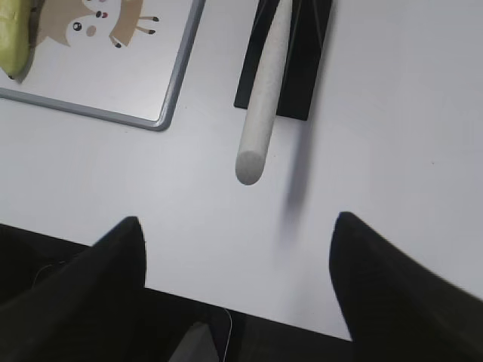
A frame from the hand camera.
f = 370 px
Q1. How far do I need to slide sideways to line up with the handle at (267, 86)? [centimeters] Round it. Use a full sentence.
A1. To be in line with the handle at (267, 86), the fingertips should slide 2 cm to the right.

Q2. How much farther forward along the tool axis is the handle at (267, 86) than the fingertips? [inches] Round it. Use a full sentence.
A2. For the fingertips to be even with the handle at (267, 86), the arm must advance 5 in.

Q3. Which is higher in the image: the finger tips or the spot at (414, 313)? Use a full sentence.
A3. The finger tips are higher in the image.

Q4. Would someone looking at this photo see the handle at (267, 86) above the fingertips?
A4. Yes.

